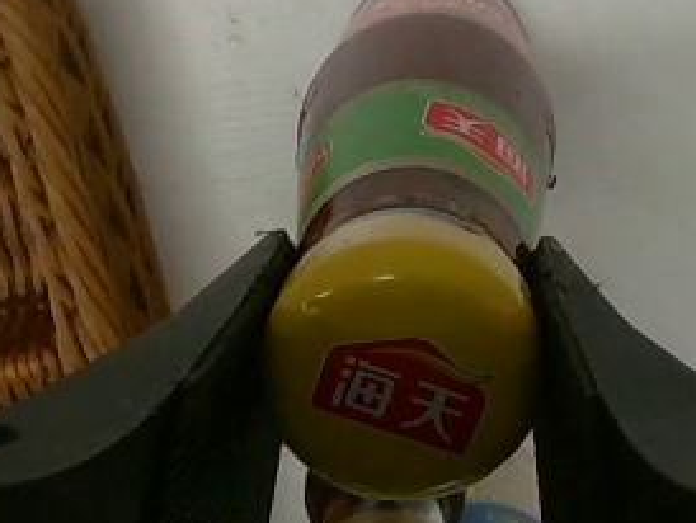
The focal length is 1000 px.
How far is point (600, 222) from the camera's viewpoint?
0.314 meters

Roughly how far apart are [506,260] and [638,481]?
62 millimetres

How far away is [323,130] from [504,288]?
0.062m

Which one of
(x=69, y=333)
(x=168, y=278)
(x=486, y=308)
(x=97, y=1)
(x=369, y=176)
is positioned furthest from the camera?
(x=168, y=278)

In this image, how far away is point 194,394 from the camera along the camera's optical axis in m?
0.093

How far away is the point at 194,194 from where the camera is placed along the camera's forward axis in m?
0.318

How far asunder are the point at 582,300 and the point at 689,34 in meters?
0.205

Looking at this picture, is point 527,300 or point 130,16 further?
point 130,16

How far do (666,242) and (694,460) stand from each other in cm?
25.8

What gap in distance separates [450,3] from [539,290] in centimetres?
11.0

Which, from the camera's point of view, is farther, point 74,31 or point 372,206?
point 74,31

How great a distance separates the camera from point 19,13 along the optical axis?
0.781ft

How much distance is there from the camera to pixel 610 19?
0.951 ft

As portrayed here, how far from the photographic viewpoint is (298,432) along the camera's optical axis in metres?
0.124

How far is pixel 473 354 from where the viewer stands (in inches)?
4.61

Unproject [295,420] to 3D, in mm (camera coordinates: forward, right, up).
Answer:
(123, -6, -19)

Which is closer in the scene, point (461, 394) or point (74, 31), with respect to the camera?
point (461, 394)

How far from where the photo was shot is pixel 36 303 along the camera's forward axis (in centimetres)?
31.6

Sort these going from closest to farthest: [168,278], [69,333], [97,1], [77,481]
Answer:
1. [77,481]
2. [69,333]
3. [97,1]
4. [168,278]

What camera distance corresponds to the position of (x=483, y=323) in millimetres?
116

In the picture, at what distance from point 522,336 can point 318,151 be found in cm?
5.9

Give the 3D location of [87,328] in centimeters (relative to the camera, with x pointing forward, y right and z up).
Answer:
(26.6, -6.6, -1.6)

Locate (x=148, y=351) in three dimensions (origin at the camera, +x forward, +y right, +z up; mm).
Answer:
(102, -19, -9)
